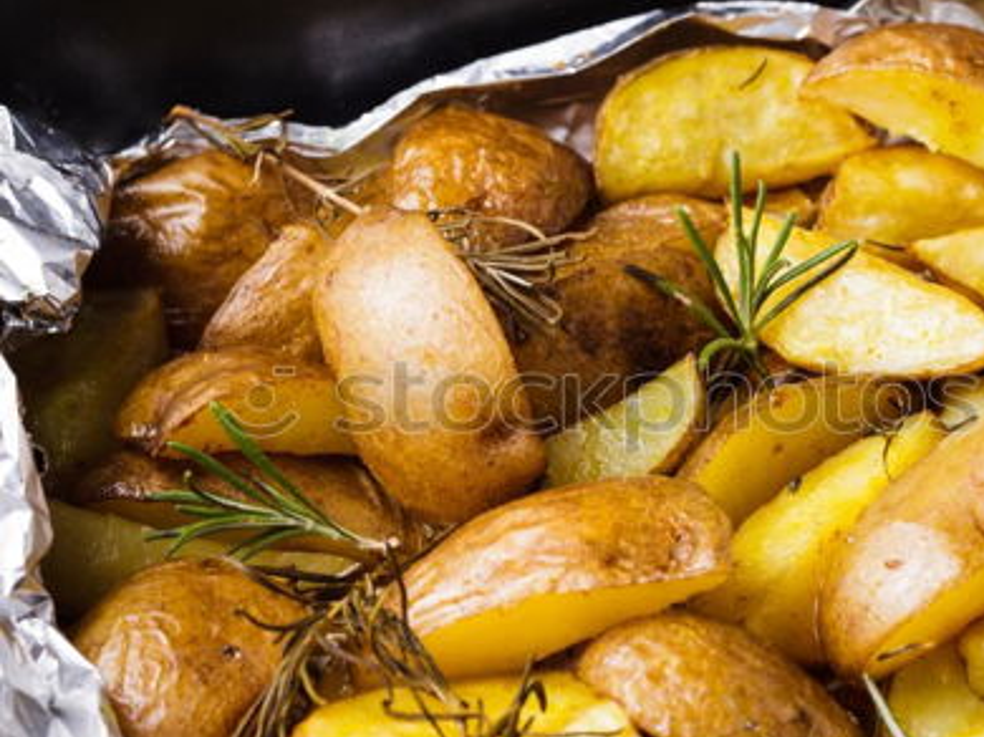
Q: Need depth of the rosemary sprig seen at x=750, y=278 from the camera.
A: 0.473 meters
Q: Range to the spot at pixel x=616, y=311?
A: 0.487 meters
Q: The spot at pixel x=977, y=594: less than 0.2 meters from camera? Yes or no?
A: No
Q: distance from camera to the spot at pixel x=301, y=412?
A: 0.472 meters
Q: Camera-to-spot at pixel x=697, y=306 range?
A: 0.481 meters
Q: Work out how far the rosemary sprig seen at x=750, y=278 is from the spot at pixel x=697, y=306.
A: 0.014 meters
